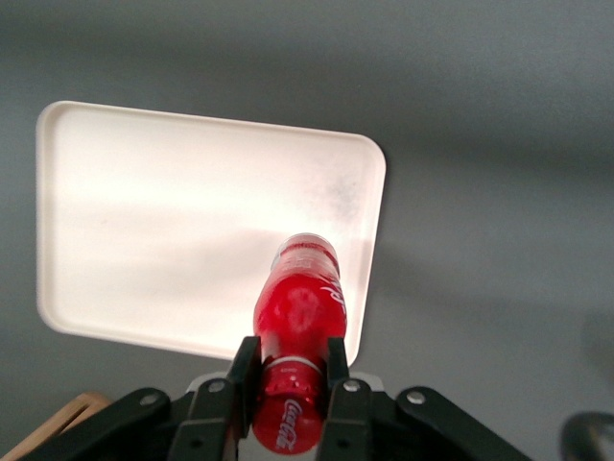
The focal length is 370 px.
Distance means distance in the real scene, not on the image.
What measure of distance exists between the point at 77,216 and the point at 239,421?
395mm

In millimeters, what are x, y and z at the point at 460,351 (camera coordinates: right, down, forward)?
(168, 136, 417)

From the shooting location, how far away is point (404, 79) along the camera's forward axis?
0.374 m

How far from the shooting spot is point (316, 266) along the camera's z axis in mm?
219

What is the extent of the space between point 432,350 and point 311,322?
297 mm

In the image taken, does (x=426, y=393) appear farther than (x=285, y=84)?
No

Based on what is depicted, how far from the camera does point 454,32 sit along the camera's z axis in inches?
14.31

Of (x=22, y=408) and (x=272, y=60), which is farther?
(x=22, y=408)

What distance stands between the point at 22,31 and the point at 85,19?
71 mm

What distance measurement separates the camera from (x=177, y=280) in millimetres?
425

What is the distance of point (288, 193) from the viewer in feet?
1.310

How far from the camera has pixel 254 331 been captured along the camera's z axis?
182 millimetres

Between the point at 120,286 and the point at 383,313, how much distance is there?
1.006 feet

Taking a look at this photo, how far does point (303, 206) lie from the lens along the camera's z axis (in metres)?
0.401

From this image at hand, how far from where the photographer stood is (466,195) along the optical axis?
38.9 cm

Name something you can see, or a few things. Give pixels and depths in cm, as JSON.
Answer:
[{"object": "coke bottle", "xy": [295, 327], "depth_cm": 16.8}]

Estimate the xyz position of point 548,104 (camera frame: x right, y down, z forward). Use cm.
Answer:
(23.8, -12.8, 36.9)

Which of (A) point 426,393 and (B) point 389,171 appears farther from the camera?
(B) point 389,171
